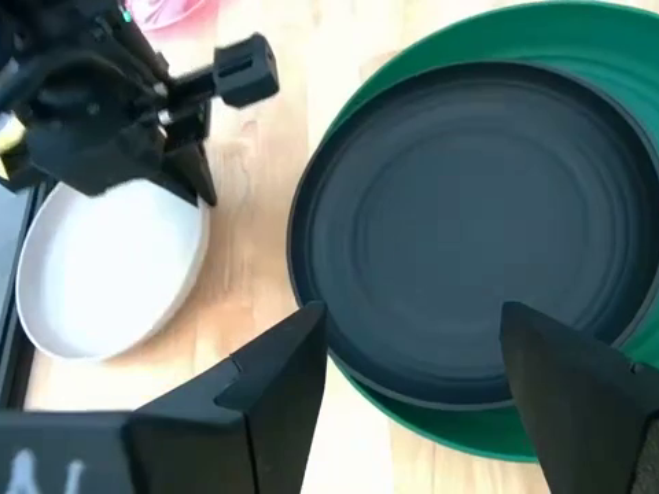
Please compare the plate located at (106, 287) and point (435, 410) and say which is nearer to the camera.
Point (435, 410)

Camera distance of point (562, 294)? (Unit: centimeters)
21.0 cm

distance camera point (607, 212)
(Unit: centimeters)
21.0 cm

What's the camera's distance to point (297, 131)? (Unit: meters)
0.365 m

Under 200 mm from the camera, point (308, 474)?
Nope

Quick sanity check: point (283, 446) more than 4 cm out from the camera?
Yep

